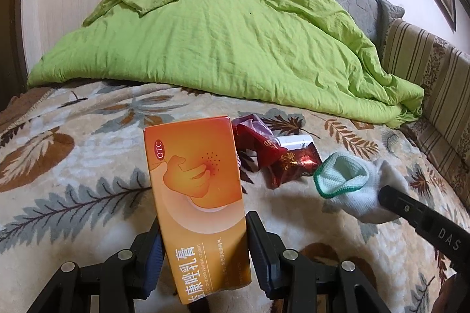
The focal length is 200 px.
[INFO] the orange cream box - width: 4.5 centimetres
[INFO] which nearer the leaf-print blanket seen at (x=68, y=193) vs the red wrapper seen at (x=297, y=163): The leaf-print blanket
